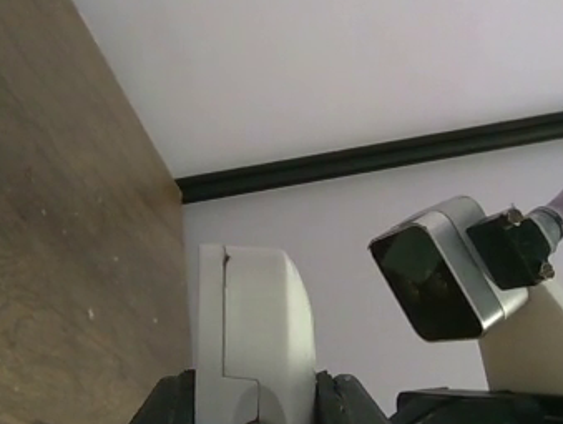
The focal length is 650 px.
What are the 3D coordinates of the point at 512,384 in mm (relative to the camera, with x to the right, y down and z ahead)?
(75, 56, 217)

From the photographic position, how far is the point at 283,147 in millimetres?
897

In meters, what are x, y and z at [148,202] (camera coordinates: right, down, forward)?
(-0.146, -0.011, 0.708)

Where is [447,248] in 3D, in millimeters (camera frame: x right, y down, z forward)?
(51, 11, 205)

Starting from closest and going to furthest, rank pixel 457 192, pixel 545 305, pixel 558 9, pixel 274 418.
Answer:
pixel 274 418 < pixel 545 305 < pixel 558 9 < pixel 457 192

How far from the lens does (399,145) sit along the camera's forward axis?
0.925m

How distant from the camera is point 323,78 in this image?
0.778m

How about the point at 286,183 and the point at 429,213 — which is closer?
the point at 429,213

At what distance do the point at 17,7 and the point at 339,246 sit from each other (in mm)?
557

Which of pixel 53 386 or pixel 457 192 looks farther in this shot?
pixel 457 192

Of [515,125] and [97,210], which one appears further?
[515,125]

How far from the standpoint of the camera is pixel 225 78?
75.0 cm

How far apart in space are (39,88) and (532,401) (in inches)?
15.12

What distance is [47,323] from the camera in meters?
0.407

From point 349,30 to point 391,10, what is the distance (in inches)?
1.93

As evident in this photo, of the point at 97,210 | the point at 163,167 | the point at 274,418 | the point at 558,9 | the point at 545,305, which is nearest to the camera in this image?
the point at 274,418

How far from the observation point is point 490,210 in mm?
886

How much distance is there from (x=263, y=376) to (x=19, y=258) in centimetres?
33.3

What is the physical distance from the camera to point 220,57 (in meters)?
0.716

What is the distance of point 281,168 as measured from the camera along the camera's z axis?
930 mm

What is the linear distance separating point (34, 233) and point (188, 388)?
13.84 inches

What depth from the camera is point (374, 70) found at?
0.779m

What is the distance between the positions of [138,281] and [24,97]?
0.804 feet
